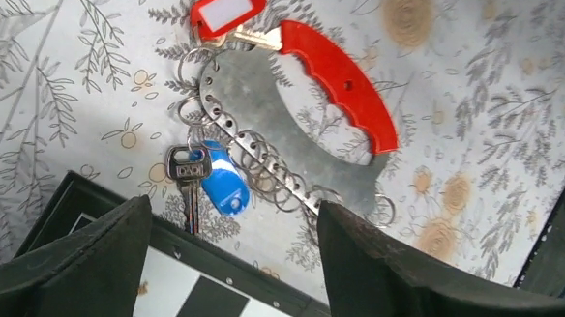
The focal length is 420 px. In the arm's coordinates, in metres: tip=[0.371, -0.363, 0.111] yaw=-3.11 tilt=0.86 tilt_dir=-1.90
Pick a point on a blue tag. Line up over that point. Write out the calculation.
Blue tag: at (225, 188)
Spot straight below the gripper: (174, 180)
Offset right in the picture ≈ 0.030 m
Offset up in the picture ≈ -0.006 m
Picture right, in the arm's axes = (cos(yaw), sin(yaw)) = (cos(-3.11), sin(-3.11)) = (-1.000, -0.032)
Picture up, in the arm's axes = (-sin(yaw), cos(yaw)) = (0.032, -1.000)
Move = offset right × picture right + offset up × picture up = 0.030 × (-1.000, -0.032) + (-0.006) × (0.032, -1.000) = (-0.030, 0.005) m
Goal = tip + move = (0.371, -0.363) + (-0.030, 0.005) = (0.341, -0.358) m
Distance to move = √((-0.030)² + 0.005²) = 0.030 m
Lined up already (within 0.02 m)? 0.030 ≥ 0.02, so no
